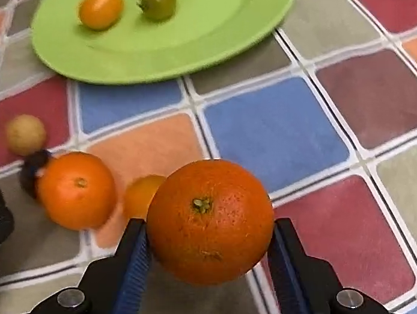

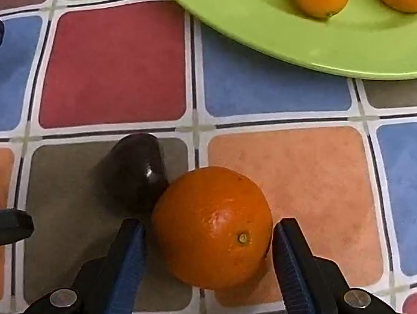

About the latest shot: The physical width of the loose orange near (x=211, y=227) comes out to 1.5 inches.
